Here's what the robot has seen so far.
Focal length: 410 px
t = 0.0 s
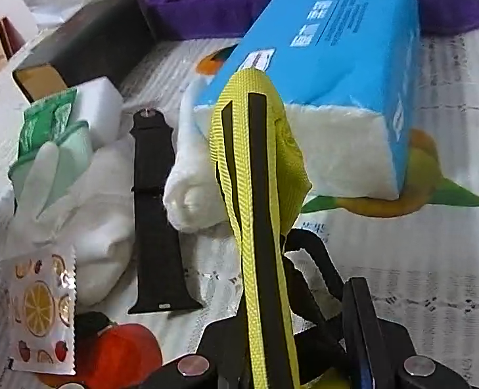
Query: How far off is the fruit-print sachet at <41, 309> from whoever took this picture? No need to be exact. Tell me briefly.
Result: 186 millimetres, roughly.
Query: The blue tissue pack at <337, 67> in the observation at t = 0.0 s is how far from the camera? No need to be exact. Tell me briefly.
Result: About 162 millimetres from the camera.
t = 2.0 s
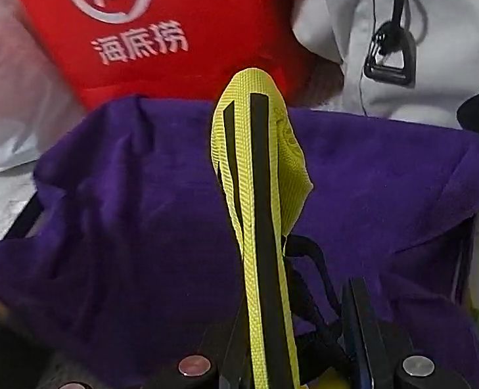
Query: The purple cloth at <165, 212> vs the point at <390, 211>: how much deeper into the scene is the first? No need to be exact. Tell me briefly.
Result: Close to 70 millimetres.
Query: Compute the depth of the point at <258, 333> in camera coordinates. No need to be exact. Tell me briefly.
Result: Roughly 75 millimetres from the viewpoint.
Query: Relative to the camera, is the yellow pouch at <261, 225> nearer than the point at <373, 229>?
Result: yes
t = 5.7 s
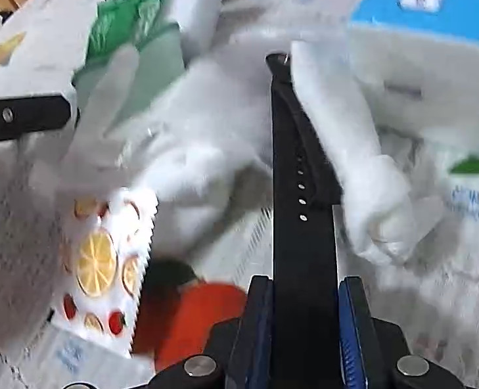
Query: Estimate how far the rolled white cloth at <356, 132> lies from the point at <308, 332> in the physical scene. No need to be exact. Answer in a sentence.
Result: The distance is about 66 millimetres.
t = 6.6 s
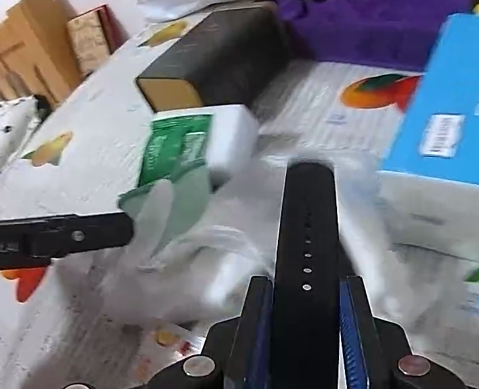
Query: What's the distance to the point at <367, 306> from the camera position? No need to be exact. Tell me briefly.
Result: 98 millimetres, roughly.
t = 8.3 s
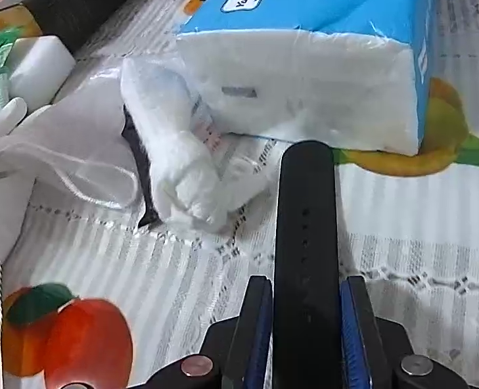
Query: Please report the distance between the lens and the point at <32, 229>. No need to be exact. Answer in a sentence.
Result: I'd estimate 185 millimetres.
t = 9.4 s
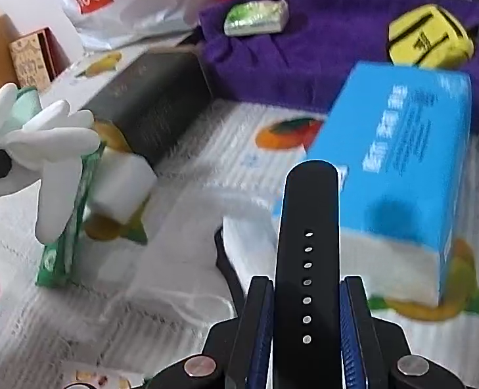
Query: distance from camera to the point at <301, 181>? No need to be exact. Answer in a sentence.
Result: It's about 149 millimetres away.
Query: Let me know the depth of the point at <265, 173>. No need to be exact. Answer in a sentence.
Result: The depth is 316 millimetres.
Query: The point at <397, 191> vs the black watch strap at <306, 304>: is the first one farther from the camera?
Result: yes
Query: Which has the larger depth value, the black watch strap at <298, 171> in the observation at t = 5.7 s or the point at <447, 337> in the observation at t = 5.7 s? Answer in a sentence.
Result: The black watch strap at <298, 171> in the observation at t = 5.7 s is deeper.
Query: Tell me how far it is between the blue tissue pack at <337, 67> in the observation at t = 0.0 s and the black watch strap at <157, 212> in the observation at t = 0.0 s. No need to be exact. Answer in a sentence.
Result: I get 110 millimetres.
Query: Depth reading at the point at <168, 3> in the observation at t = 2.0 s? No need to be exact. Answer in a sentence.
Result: That's 274 millimetres.
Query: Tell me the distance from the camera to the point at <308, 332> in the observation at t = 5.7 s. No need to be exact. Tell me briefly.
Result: About 112 millimetres.
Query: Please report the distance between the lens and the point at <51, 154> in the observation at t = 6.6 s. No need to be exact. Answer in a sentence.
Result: The depth is 451 millimetres.
